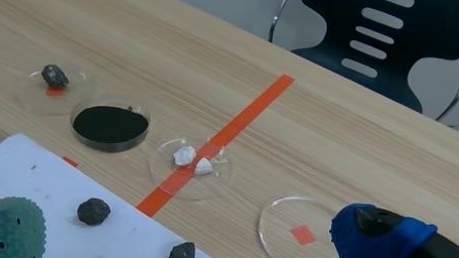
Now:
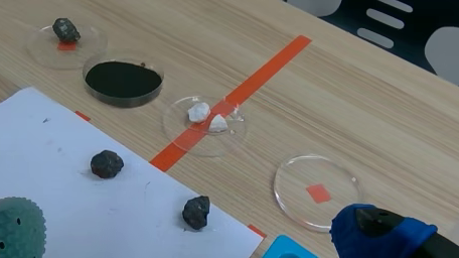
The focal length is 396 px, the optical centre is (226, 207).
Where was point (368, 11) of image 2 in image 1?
[352, 43]
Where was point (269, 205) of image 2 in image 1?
[254, 248]
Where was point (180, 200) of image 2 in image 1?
[166, 245]
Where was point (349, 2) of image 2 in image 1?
[333, 34]
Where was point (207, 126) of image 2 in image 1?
[193, 169]
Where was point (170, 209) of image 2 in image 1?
[156, 255]
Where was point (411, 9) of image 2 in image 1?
[392, 41]
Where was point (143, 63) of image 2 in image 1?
[130, 107]
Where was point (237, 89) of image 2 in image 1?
[222, 130]
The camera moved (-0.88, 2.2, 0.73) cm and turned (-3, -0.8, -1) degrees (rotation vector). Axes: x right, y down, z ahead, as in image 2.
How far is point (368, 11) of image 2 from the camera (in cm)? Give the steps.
Match in image 1: (352, 43)
Lens distortion: small
Corrected for the turn = (352, 43) rotated by (3, 0.8, 1) degrees = (364, 20)
Shift in y = 20 - 11 = 9 px, too small to triangulate
Estimated depth: about 110.0 cm
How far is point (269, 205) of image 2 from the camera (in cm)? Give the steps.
Match in image 1: (254, 248)
Lens distortion: small
Corrected for the turn = (254, 248) rotated by (3, 0.8, 1) degrees = (259, 228)
Shift in y = 228 - 205 = 23 px
Pixels from centre = 228 - 207 = 21 px
Depth = (focal length * move down - pixels from centre * move ahead) / shift = (396 * 2.2 - 21 * 0.73) / 23 = (871.2 - 15.33) / 23 = 855.87 / 23 = 37.2 cm
